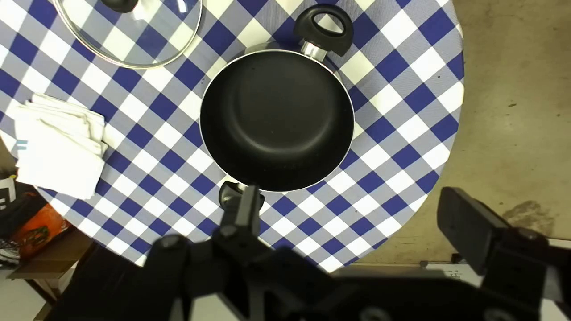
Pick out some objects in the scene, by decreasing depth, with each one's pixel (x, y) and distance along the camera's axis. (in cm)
1. white folded napkin: [62, 150]; 63.9 cm
2. black cooking pot: [275, 117]; 60.8 cm
3. glass pot lid: [130, 34]; 55.4 cm

